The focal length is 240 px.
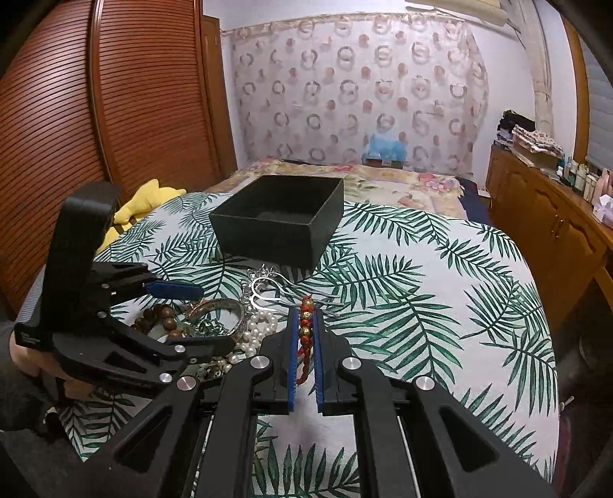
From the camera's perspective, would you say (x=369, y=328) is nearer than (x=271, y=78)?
Yes

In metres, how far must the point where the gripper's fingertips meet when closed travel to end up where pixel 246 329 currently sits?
0.09

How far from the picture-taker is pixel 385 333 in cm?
18.1

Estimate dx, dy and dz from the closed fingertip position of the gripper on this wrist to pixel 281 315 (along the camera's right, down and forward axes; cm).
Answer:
(-2.2, 1.4, 7.9)

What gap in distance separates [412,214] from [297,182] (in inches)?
6.86

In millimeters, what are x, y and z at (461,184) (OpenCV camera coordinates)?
(904, -426, 1101)

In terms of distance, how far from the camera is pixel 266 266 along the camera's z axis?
0.858 feet

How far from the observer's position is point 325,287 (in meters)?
0.23

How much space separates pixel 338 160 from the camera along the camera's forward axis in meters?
2.04

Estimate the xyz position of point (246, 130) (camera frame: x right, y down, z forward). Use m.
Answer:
(-0.594, -1.310, 2.114)

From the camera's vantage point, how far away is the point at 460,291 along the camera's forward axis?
7.94 inches

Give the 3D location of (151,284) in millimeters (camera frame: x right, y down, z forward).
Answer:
(-138, 24, 180)

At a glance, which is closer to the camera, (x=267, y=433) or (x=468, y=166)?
(x=267, y=433)

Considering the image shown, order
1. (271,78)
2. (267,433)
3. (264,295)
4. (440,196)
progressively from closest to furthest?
(267,433), (264,295), (440,196), (271,78)

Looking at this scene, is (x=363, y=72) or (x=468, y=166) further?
(x=468, y=166)

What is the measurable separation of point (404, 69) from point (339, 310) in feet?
6.91

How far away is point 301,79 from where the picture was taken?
5.417 feet

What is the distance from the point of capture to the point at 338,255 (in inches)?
10.49

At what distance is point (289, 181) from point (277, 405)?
12.28 inches

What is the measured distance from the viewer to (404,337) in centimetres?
17.5

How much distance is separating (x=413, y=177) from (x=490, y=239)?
1126mm

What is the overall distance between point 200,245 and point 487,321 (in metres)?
0.36

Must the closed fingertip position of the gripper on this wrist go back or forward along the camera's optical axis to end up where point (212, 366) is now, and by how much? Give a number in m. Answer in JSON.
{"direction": "forward", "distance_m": 0.036}

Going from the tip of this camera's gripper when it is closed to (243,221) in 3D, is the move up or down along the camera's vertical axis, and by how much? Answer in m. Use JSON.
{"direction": "up", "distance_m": 0.075}

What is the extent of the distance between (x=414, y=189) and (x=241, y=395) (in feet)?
4.17

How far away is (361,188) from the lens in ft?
3.75

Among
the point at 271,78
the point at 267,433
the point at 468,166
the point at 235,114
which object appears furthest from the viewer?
the point at 235,114
